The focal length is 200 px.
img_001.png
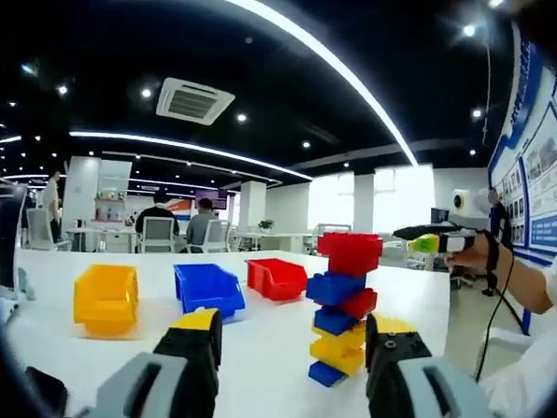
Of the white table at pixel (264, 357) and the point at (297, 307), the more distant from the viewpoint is the point at (297, 307).
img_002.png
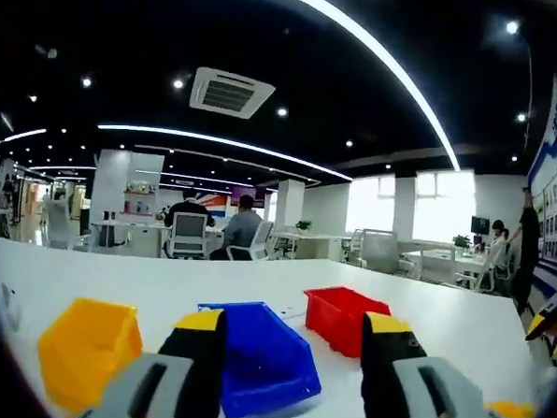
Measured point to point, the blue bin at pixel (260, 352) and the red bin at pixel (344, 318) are 0.14 metres apart.
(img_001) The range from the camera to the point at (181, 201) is 5.30 metres.
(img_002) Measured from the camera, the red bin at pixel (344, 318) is 0.26 metres away.
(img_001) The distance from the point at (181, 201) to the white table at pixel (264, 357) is 5.83 metres.
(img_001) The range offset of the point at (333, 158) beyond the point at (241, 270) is 3.95 metres.
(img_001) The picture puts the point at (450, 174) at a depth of 3.25 metres.
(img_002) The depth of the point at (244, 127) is 3.56 metres.
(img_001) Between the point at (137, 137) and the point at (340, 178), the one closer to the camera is the point at (137, 137).
